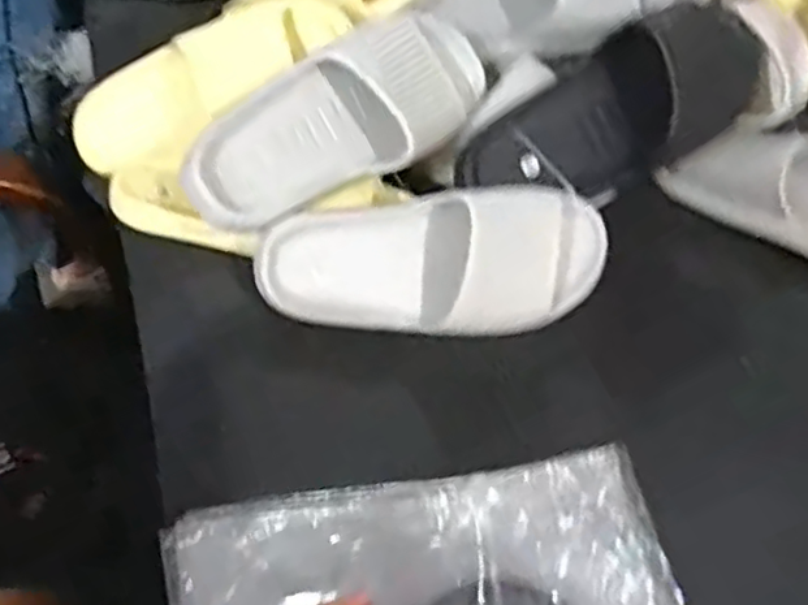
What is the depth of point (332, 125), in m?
0.589
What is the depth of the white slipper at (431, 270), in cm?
60.9
